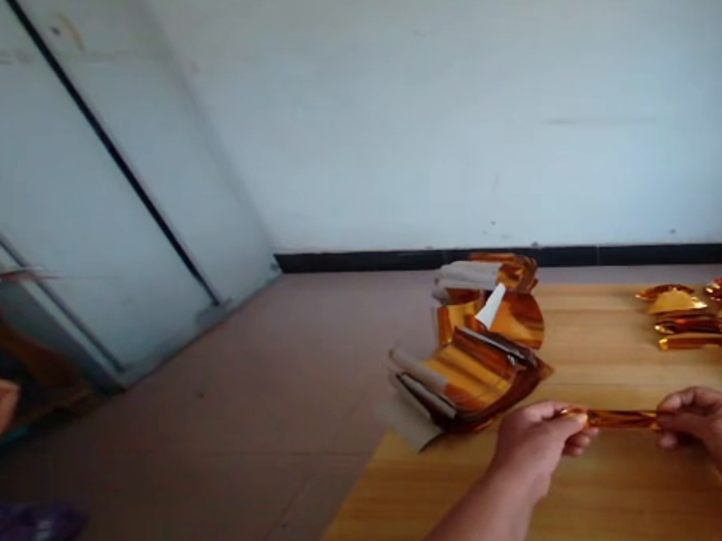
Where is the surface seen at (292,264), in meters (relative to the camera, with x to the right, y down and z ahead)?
(-0.245, -0.029, 2.354)

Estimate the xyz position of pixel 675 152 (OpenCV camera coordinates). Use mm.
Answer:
(997, -533, 1410)

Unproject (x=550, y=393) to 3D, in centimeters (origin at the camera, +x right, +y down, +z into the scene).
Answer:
(20.5, 18.8, 53.2)

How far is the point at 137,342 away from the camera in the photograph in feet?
6.05

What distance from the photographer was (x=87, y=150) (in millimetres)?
1709

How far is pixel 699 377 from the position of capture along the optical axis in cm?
47.0

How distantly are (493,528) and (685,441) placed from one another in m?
0.20

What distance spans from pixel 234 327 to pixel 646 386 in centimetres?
175.5

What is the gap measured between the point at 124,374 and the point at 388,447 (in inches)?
57.62

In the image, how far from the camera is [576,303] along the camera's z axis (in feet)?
2.27

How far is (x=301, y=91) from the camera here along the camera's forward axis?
1.83 metres

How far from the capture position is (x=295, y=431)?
1.36 metres

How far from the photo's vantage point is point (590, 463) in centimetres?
41.9

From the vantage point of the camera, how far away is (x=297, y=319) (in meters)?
1.97

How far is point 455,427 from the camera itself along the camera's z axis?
0.51 meters
